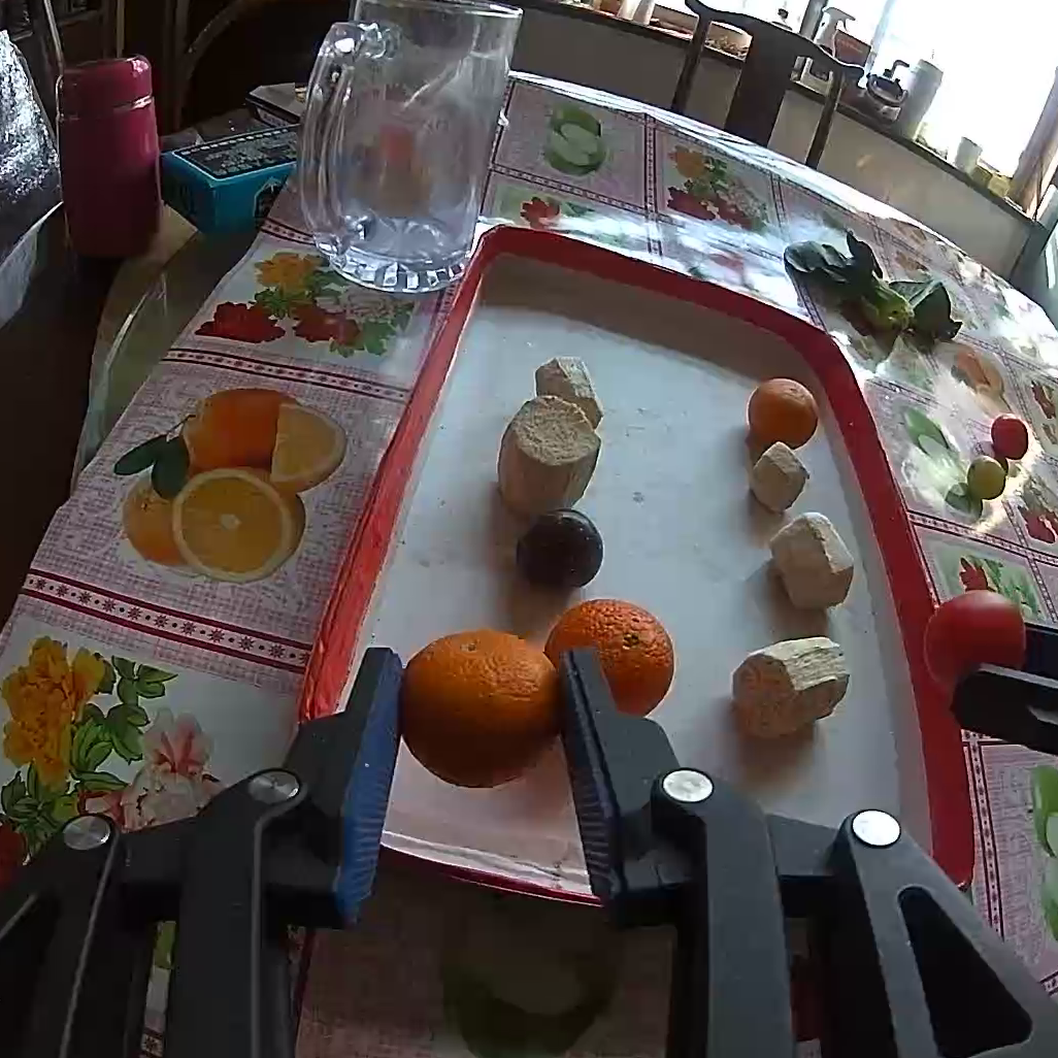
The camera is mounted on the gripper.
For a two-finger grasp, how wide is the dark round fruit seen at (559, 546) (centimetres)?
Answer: 2.8 centimetres
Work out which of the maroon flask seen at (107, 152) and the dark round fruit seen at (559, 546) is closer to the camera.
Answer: the dark round fruit
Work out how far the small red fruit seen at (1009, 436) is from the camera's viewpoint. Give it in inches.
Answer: 13.1 inches
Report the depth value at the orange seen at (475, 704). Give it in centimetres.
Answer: 10.9 centimetres
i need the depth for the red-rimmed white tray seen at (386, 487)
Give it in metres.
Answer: 0.188 metres
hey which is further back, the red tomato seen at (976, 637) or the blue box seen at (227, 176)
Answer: the blue box
